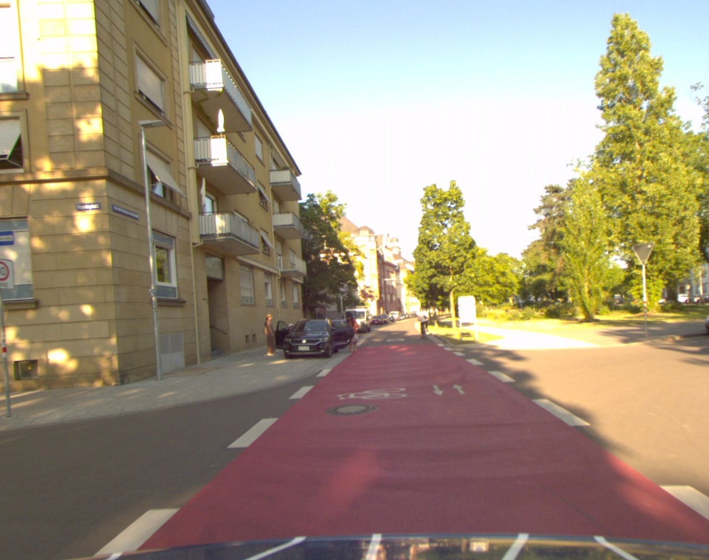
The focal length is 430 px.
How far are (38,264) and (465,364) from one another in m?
11.3

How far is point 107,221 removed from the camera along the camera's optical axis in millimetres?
11635

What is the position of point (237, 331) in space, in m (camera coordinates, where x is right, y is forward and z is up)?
(-5.40, 20.45, -2.45)

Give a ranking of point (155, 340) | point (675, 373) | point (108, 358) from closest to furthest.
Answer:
point (675, 373) → point (108, 358) → point (155, 340)

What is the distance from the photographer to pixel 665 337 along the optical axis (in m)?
14.8

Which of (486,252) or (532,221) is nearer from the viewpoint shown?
(486,252)

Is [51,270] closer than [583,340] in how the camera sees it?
Yes

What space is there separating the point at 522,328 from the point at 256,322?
1510 centimetres

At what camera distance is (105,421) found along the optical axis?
833 cm

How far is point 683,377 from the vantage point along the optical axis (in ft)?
25.9

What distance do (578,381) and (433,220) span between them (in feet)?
68.1

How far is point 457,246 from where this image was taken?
26.8 meters

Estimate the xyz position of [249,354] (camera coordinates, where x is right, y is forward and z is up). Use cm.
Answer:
(-486, 2053, -355)

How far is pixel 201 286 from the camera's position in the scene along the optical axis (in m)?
17.0

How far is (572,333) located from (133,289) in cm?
1701

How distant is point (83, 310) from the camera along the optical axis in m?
11.4

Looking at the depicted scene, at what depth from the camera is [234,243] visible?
17.1 meters

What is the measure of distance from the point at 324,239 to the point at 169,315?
25.3 m

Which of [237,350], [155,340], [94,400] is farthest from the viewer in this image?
[237,350]

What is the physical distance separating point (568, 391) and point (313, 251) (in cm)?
3185

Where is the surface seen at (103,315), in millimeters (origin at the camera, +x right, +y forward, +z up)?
(-6335, 11353, -931)

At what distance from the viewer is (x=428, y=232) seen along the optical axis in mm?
27283
